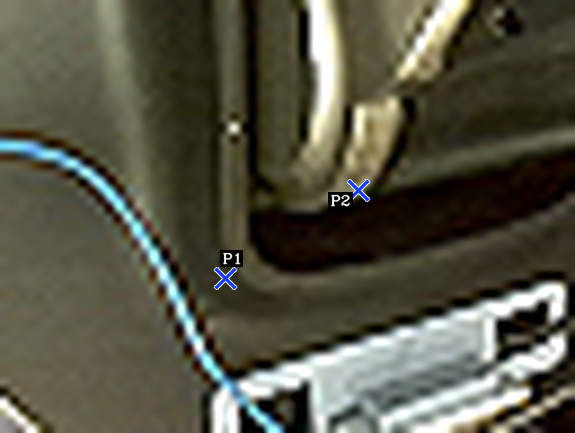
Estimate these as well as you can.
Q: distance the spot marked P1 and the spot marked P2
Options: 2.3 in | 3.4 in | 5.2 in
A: 3.4 in
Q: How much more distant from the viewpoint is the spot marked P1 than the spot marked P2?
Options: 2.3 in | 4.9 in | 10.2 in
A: 2.3 in
